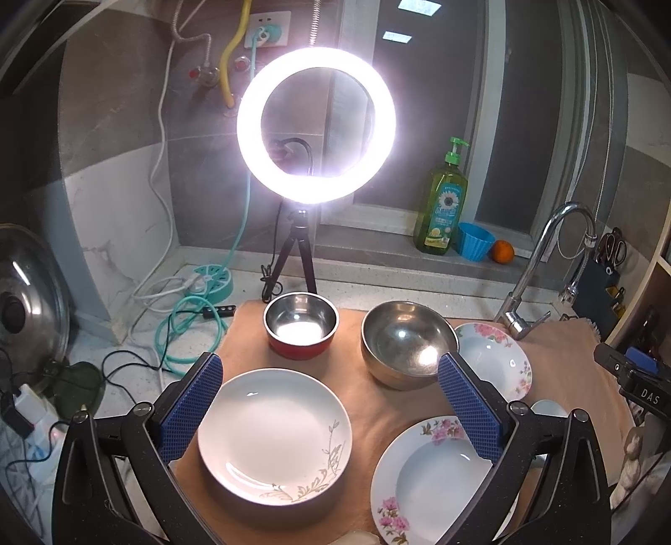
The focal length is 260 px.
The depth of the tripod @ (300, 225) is 435 mm.
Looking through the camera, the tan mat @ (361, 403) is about 317 mm away.
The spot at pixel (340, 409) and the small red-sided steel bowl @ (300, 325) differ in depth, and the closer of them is the spot at pixel (340, 409).
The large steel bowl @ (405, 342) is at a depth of 379 mm.
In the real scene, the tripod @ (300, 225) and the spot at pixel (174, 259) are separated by 361 mm, point to point.
